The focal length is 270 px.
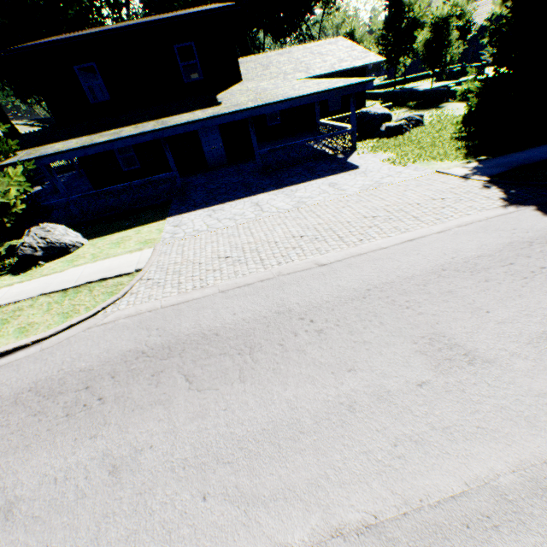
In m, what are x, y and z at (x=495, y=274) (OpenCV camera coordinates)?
(4.10, 0.02, 5.06)

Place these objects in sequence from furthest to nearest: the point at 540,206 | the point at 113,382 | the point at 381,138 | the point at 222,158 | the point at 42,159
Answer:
the point at 222,158 → the point at 381,138 → the point at 42,159 → the point at 540,206 → the point at 113,382

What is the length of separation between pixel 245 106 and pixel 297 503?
43.2 feet

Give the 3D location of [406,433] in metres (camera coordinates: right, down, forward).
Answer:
(1.57, 1.89, 3.23)

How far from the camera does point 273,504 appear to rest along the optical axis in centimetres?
291

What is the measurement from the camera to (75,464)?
3.64m

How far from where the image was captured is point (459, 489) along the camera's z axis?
275 centimetres

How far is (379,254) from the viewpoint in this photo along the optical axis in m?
6.27

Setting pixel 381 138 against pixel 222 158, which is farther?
pixel 222 158

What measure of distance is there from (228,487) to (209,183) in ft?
44.4

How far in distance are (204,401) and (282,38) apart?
67.3 meters

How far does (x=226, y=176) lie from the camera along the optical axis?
1480 centimetres

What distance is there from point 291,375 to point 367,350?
1.24m

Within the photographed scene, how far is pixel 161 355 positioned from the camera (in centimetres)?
496

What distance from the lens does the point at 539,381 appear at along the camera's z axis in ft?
11.2

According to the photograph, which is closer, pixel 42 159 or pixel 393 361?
pixel 393 361

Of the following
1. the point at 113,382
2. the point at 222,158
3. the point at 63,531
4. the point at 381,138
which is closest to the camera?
the point at 63,531

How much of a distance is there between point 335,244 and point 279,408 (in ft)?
14.2

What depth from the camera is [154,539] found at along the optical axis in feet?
9.37

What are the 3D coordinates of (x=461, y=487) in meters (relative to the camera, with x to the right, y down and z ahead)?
(1.90, 2.15, 2.75)

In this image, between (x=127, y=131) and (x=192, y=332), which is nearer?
(x=192, y=332)

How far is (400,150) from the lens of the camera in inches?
495

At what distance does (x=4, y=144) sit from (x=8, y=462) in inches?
501
